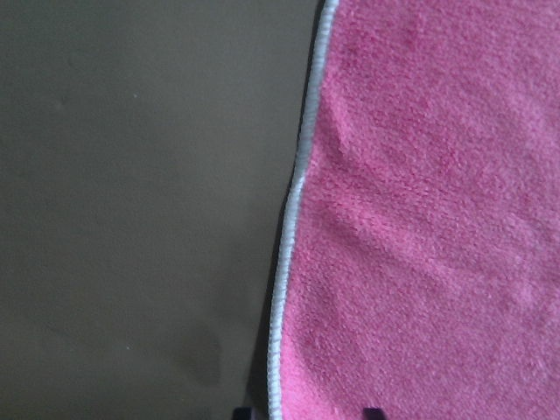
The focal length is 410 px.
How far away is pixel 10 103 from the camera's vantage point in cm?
17.1

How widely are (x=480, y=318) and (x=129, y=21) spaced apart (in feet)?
0.681

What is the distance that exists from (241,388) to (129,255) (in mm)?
78

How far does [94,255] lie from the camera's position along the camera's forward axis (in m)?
0.177

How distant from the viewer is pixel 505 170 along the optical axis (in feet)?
0.625

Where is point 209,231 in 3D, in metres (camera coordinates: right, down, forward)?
(-0.032, 0.008, 0.181)

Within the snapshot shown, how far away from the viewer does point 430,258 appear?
18.9cm

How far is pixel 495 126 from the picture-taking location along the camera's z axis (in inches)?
7.47

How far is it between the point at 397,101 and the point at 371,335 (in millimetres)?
108

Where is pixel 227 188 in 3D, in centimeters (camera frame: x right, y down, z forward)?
(-2.4, -1.1, 18.1)

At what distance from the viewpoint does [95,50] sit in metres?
0.174

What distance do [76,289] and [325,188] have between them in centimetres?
11.8

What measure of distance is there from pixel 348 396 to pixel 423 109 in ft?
0.449

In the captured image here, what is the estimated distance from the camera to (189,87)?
17.8 cm

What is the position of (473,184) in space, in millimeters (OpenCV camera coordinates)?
(90, -13, 189)

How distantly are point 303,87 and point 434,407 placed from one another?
0.161 metres

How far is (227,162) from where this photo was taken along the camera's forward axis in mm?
181

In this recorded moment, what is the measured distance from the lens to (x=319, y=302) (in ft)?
0.610
